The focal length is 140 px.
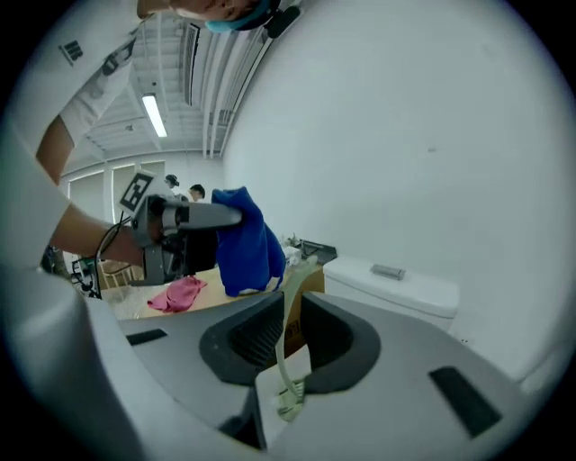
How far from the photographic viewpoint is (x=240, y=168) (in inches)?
72.67

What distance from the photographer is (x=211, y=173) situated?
3.340m

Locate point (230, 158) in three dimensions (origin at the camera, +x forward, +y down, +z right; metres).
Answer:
(2.368, -1.350, -1.154)

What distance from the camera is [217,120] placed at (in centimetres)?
180.8

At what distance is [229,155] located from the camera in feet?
7.994

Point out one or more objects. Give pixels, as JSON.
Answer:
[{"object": "toilet brush", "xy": [291, 289]}]

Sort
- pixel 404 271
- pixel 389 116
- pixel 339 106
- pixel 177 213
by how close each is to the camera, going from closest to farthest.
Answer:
pixel 177 213 → pixel 404 271 → pixel 389 116 → pixel 339 106

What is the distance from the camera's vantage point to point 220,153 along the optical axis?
10.360 ft

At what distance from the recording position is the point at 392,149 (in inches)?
13.74

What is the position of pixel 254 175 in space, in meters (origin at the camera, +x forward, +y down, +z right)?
(1.416, -0.572, -0.392)

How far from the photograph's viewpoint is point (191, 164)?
3.067 meters

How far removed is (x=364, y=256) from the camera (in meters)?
0.502

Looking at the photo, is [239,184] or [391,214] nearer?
[391,214]

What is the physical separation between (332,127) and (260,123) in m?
0.949

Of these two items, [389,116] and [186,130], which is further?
[186,130]

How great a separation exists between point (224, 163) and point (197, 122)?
114.8 centimetres

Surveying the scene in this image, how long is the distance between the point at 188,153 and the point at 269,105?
11.536 ft

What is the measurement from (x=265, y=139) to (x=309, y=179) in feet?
2.396
